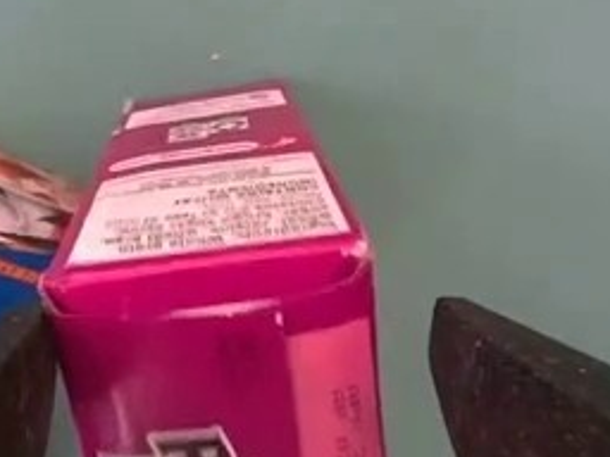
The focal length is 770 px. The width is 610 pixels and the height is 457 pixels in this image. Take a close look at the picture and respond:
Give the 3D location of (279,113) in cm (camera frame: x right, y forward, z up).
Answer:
(-0.6, 16.3, 2.4)

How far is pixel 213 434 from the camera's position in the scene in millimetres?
99

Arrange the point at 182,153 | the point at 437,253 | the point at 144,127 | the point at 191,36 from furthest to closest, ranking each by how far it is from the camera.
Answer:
1. the point at 437,253
2. the point at 191,36
3. the point at 144,127
4. the point at 182,153

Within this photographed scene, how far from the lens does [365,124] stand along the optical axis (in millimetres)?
213

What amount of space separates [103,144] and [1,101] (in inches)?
1.22

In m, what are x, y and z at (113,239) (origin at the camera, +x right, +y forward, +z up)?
(-0.026, 0.104, -0.002)

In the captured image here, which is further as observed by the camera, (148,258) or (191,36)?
(191,36)

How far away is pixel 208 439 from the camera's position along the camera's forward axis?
0.099 meters

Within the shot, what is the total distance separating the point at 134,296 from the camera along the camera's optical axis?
0.309 feet

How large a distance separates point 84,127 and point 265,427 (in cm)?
13.4

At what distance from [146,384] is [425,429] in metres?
0.169

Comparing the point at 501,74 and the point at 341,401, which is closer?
the point at 341,401

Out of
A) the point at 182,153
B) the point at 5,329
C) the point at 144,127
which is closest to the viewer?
the point at 5,329

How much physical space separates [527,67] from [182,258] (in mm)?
143

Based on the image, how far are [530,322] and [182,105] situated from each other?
122 millimetres

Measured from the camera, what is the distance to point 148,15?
0.198 metres

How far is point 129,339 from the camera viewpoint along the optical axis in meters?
0.095

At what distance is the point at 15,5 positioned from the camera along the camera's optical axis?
195 mm

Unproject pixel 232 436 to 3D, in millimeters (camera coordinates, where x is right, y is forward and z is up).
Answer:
(-10, 99, -27)

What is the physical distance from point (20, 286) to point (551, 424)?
10.8cm

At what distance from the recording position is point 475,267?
0.757ft

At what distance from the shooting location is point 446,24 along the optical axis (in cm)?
20.4

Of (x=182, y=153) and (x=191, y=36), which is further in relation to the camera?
(x=191, y=36)
